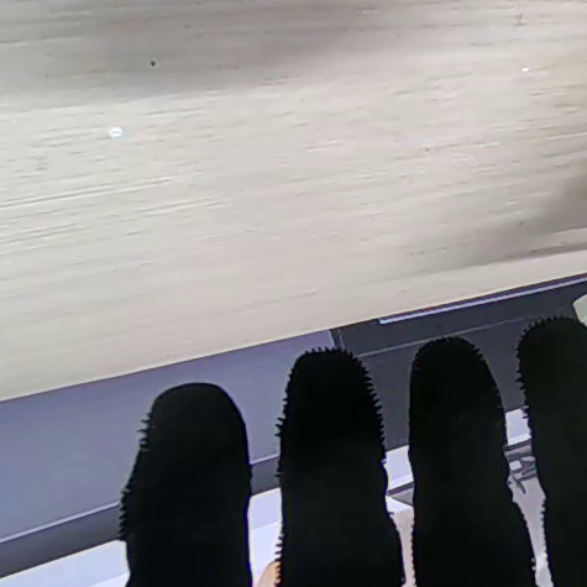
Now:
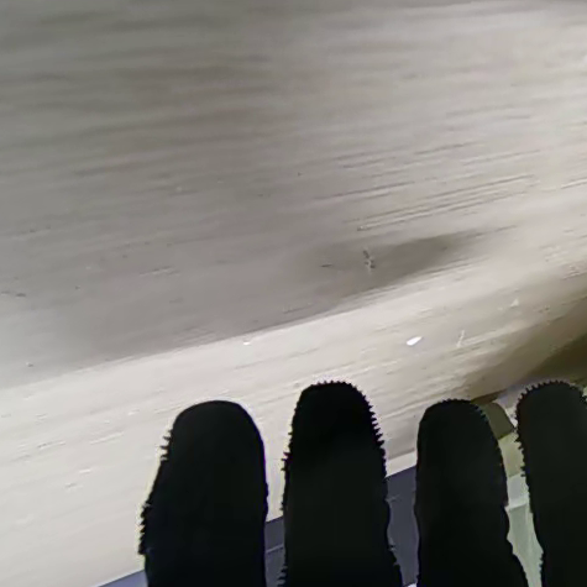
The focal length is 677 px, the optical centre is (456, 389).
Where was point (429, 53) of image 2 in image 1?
out of view
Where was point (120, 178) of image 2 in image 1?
out of view
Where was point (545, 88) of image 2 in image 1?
out of view
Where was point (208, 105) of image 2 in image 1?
out of view
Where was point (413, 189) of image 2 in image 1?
out of view
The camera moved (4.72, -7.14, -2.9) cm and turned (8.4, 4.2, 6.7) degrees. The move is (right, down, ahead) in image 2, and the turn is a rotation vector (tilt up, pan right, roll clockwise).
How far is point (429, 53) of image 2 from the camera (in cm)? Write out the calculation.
Same point in image 1: out of view, so can't triangulate
Depth by eye ≈ 9.9 cm
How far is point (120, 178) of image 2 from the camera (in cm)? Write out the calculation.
Same point in image 1: out of view, so can't triangulate
Depth by eye ≈ 9.7 cm
